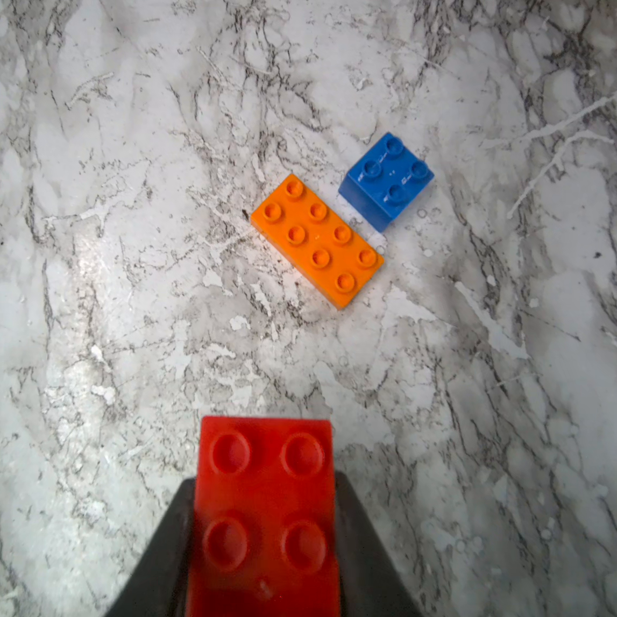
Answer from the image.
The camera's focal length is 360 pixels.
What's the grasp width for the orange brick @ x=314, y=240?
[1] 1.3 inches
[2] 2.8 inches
1

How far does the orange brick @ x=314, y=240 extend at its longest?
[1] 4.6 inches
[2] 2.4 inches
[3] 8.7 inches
2

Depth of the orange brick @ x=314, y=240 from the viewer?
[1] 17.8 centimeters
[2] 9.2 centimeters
1

